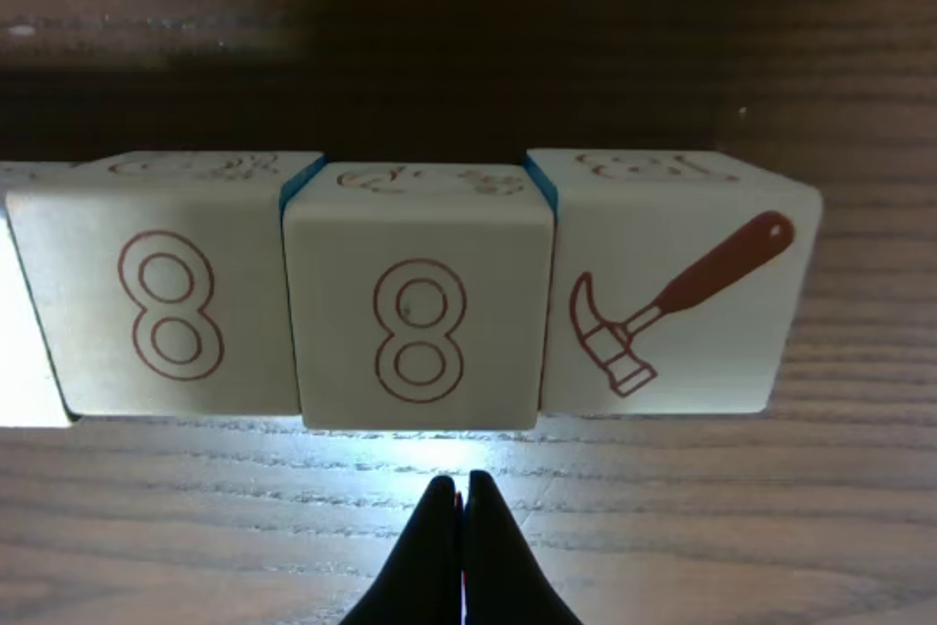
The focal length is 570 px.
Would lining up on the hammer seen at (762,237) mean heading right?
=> yes
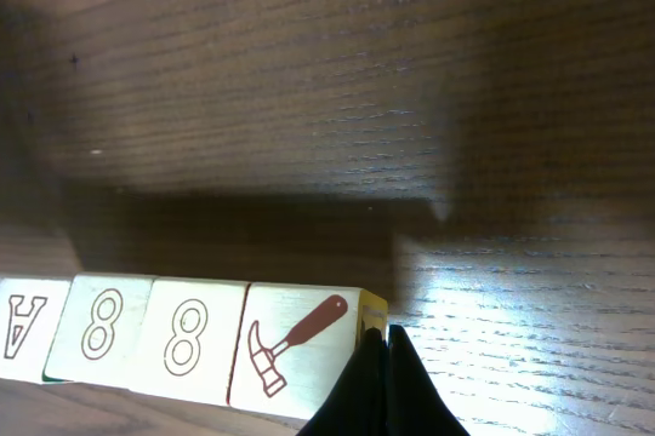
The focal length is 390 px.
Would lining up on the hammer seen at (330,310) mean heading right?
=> no
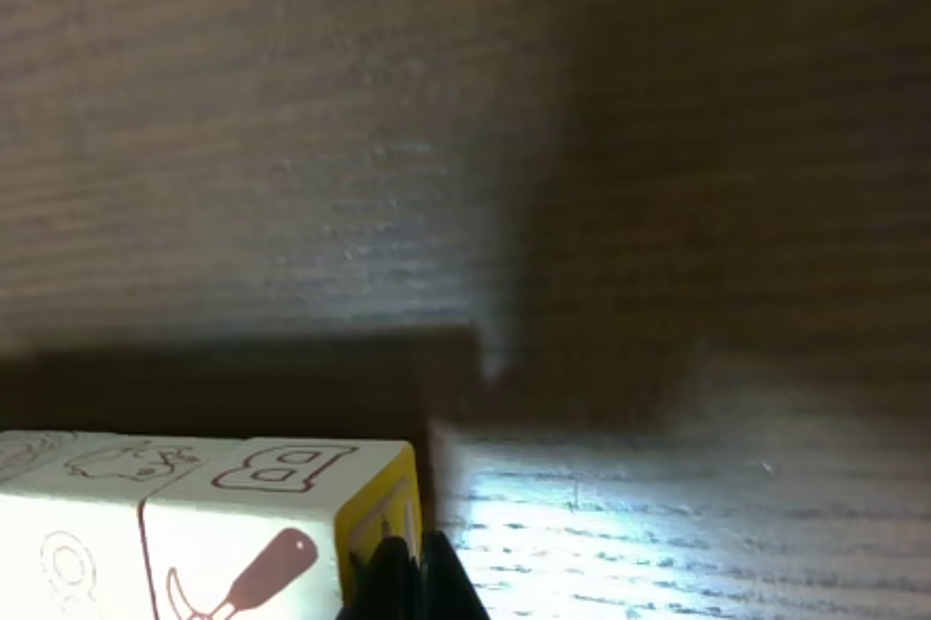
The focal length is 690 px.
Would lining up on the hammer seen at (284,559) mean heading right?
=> no
